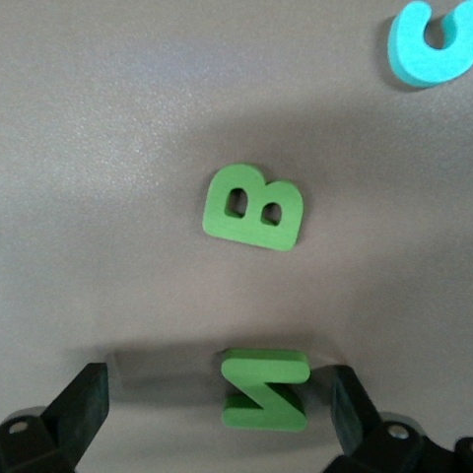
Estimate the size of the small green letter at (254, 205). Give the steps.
True span ~ 3.1 cm
Edge pixels: (207, 195), (302, 216)
Span in the image = sqrt((302 - 207)**2 + (216 - 195)**2) = 97 px
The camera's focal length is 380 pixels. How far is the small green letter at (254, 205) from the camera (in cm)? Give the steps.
Distance = focal length * true span / span in the image = 380 * 3.1 / 97 = 12.1 cm
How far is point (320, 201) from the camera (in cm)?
12.8
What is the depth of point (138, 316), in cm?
14.2
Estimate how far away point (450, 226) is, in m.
0.127
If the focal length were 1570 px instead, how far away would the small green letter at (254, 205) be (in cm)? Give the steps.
Distance = focal length * true span / span in the image = 1570 * 3.1 / 97 = 50.2 cm
